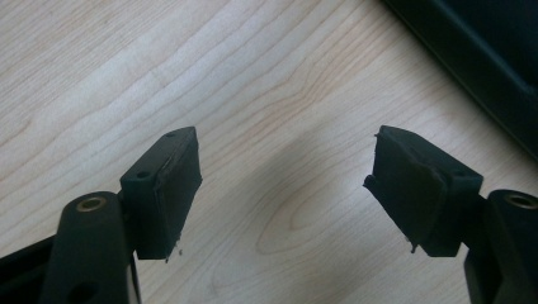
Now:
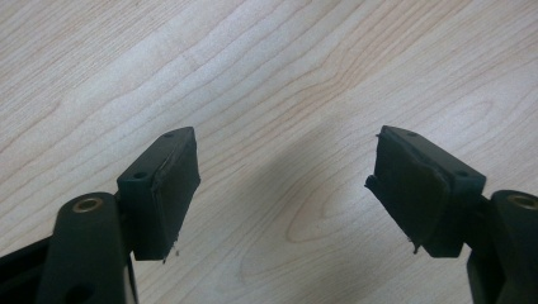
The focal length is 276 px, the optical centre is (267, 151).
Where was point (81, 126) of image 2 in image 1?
[53, 143]
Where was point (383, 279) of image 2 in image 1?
[351, 287]
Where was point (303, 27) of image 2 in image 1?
[270, 43]
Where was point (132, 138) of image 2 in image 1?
[104, 155]
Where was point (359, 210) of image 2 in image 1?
[327, 221]
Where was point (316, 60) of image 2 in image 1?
[283, 75]
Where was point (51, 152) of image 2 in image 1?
[23, 170]
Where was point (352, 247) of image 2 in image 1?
[320, 257]
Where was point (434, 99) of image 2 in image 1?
[398, 111]
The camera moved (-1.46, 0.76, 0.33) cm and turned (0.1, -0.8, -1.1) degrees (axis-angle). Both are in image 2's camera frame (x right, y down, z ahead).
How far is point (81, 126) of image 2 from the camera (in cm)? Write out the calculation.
Same point in image 1: (53, 143)
Lens distortion: small
With the camera's turn undone = (53, 143) rotated by (-0.1, 0.8, 1.1) degrees = (59, 140)
Shift in x = 59 - 81 = -22 px
Pixels from centre = 59 - 267 = -208 px
Depth = (focal length × move right - pixels from centre × move ahead) / shift = (276 × (-1.46) - (-208) × 0.33) / (-22) = (-402.96 - (-68.64)) / (-22) = -334.32 / (-22) = 15.2 cm
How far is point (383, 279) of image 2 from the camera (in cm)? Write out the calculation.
Same point in image 1: (351, 287)
Lens distortion: small
With the camera's turn undone = (351, 287) rotated by (-0.1, 0.8, 1.1) degrees = (353, 290)
Shift in x = 353 - 383 = -30 px
Pixels from centre = 353 - 267 = 86 px
Depth = (focal length × move right - pixels from centre × move ahead) / shift = (276 × (-1.46) - 86 × 0.33) / (-30) = (-402.96 - 28.38) / (-30) = -431.34 / (-30) = 14.4 cm
